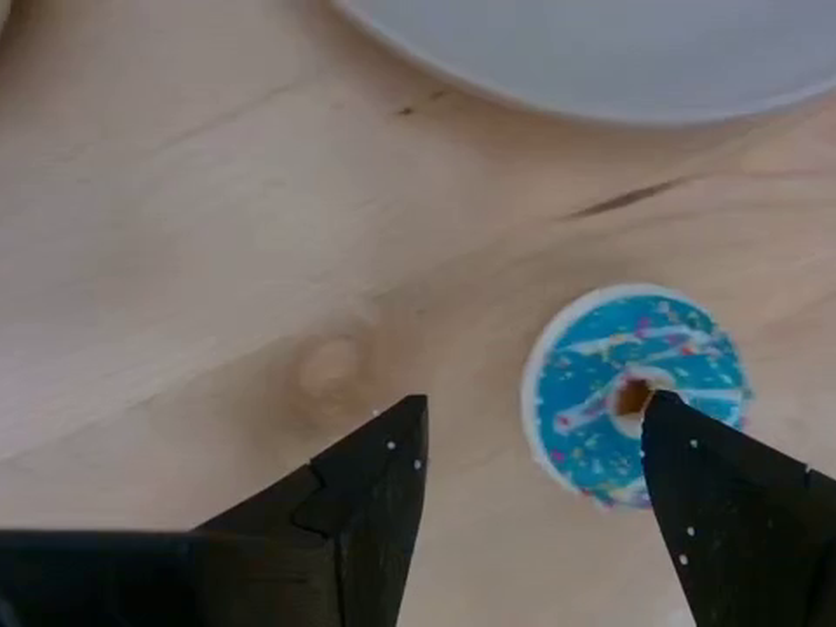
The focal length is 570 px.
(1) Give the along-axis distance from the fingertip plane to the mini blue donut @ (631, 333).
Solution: 1.3cm
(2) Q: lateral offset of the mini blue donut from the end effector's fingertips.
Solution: 2.4cm right
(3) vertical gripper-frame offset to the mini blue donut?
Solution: 1.3cm up
